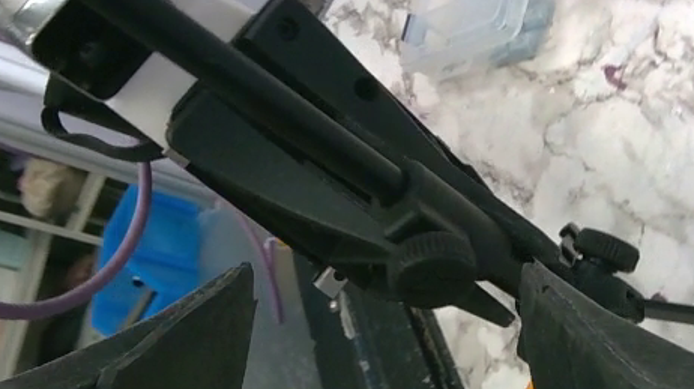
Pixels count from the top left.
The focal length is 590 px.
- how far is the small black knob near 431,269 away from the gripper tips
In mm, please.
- approx. 16 millimeters
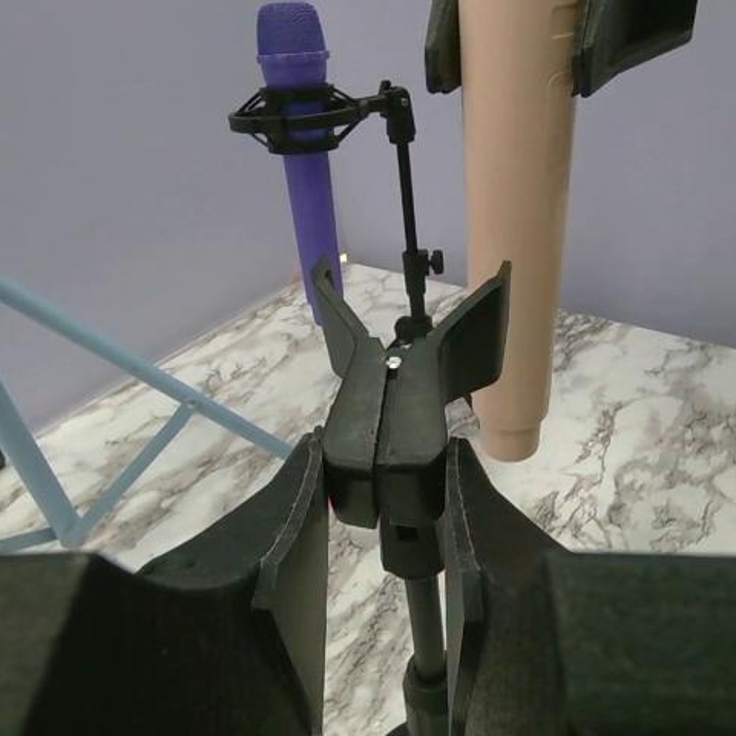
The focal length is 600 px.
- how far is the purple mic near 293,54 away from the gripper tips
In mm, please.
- approx. 341 millimeters
